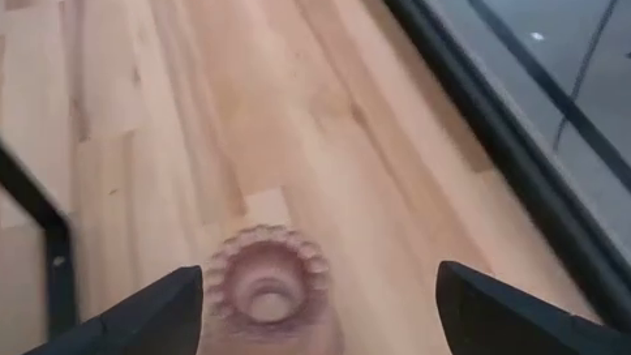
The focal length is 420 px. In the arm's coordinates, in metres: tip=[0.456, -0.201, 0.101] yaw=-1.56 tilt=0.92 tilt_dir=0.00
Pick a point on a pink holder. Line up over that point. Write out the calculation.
Pink holder: pixel (266, 321)
Spot straight below the gripper: (316, 313)
Gap right in the image ≈ -0.016 m
Gap up in the image ≈ -0.002 m
Image right, in the arm's axes = (cos(yaw), sin(yaw)) = (cos(-1.56), sin(-1.56)) = (0.011, -1.000)
Image up, in the arm's axes = (-sin(yaw), cos(yaw)) = (1.000, 0.011)
Move = gap right × image right + gap up × image up = -0.016 × (0.011, -1.000) + (-0.002) × (1.000, 0.011) = (-0.002, 0.016) m
Target = tip + move = (0.456, -0.201) + (-0.002, 0.016) = (0.454, -0.185) m
Length of the move = √((-0.002)² + 0.016²) = 0.016 m
Lined up before moving (within 0.02 m)? 0.016 < 0.02, so yes
